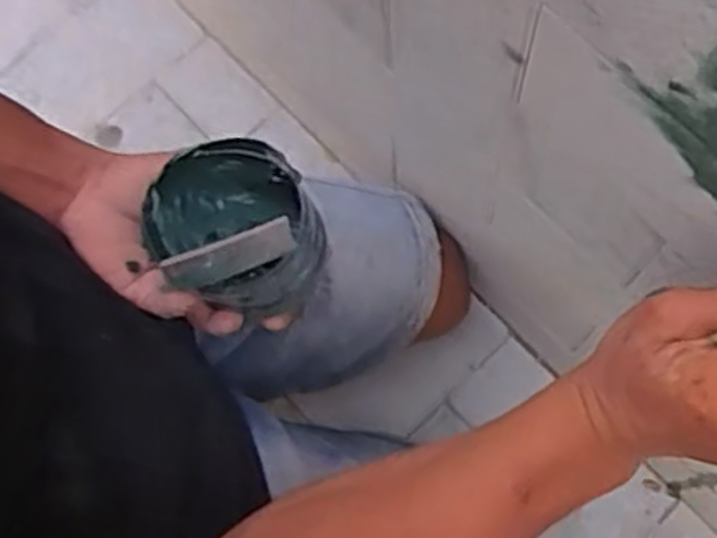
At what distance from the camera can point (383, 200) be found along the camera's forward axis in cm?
73.4

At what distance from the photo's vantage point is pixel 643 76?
374 mm

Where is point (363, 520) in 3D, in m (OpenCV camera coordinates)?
(0.002, 0.111, 0.421)

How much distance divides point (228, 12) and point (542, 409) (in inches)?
21.13

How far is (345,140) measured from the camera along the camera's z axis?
2.771ft

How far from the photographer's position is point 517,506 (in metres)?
0.422

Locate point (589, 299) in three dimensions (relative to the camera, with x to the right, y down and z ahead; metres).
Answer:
(0.153, 0.020, 0.622)

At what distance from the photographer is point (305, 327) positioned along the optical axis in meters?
0.666

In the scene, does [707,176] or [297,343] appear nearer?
[707,176]

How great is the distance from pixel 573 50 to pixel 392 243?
317mm

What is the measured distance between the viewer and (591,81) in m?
0.409

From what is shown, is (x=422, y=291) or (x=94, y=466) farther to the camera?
(x=422, y=291)

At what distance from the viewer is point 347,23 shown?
609mm

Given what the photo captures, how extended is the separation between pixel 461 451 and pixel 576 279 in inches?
8.61

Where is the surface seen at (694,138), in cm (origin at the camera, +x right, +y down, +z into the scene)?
(13.6, -5.3, 37.7)

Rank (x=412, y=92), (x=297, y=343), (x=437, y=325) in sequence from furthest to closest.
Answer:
(x=437, y=325), (x=297, y=343), (x=412, y=92)

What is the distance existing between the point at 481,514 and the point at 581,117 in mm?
189

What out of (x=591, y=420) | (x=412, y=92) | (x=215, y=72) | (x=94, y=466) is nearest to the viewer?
(x=591, y=420)

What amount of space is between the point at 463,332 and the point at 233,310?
0.348 meters

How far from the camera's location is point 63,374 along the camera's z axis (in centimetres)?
54.4

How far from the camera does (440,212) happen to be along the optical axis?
29.73 inches

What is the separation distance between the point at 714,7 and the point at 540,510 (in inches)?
9.08

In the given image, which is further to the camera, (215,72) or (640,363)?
(215,72)
